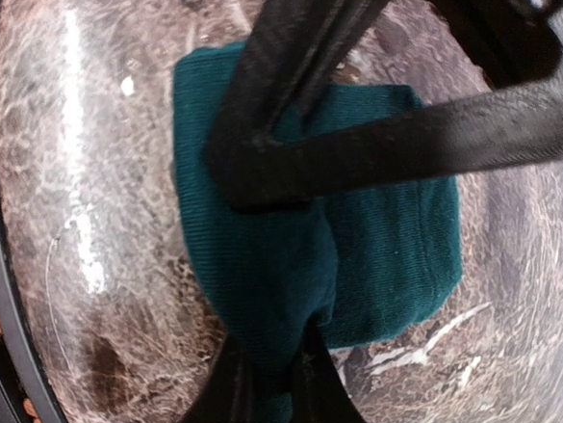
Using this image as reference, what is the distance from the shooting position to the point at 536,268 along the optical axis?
0.146 m

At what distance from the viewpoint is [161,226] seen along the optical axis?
84 mm

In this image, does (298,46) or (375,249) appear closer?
(298,46)

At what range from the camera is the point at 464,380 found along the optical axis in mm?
134

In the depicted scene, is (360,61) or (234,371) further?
(360,61)

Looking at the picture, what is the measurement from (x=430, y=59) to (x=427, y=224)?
63 mm

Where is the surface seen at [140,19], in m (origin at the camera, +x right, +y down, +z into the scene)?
(-0.039, -0.054, 0.077)

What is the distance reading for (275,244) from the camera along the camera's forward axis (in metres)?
0.064

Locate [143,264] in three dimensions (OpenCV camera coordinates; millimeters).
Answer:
(-37, 14, 84)

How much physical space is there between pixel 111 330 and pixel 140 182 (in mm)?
44

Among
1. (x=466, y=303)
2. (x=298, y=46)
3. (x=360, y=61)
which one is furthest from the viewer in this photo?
(x=466, y=303)

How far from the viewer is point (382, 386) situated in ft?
0.377

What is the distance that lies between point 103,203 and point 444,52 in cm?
13.2

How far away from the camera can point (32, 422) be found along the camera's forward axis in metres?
0.077

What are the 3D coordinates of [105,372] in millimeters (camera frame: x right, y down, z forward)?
(-53, 49, 82)

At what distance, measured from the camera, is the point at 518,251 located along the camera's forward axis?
0.137m

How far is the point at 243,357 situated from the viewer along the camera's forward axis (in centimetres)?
6.5

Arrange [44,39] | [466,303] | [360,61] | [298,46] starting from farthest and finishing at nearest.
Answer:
[466,303], [360,61], [44,39], [298,46]

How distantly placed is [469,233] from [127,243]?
0.126m

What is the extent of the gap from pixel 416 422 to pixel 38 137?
0.185 meters

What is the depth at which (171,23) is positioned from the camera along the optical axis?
8.0 cm

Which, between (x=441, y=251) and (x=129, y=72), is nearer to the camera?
(x=129, y=72)

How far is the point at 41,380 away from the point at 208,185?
0.084 metres
